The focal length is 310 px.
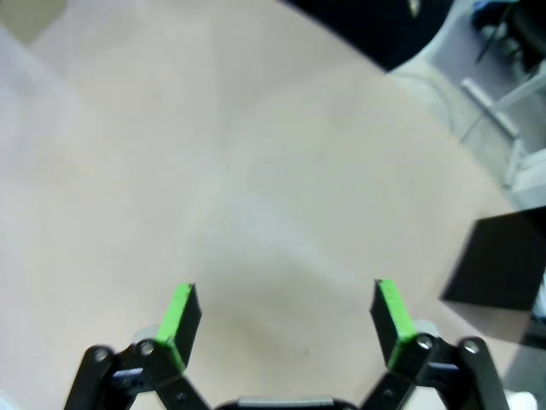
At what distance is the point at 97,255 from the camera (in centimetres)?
27.5

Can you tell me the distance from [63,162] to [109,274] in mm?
132

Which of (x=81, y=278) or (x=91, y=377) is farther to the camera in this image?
(x=81, y=278)

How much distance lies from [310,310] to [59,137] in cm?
33.0

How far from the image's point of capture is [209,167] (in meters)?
0.301

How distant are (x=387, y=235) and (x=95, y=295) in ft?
1.024

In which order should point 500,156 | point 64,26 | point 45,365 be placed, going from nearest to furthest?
point 45,365 < point 64,26 < point 500,156

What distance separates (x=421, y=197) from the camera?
13.00 inches

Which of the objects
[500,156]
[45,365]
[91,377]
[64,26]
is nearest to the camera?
[91,377]

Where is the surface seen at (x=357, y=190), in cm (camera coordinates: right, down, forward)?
(9.0, -2.3, 32.0)

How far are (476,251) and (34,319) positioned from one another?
50.3cm

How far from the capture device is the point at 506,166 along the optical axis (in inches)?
54.90

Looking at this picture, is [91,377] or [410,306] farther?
[410,306]

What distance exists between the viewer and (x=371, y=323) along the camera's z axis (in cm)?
30.5

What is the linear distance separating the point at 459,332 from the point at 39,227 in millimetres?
504

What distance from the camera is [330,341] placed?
0.297 meters

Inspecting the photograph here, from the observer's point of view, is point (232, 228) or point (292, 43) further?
point (292, 43)

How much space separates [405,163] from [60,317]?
419mm

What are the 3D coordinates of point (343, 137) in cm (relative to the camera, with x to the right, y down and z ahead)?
(7.6, -8.1, 32.5)

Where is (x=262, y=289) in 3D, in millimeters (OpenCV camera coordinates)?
(-10, 74, 294)

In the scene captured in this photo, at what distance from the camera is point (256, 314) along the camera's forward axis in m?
0.290

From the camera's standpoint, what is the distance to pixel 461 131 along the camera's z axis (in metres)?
1.386

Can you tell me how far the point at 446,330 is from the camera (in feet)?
1.033
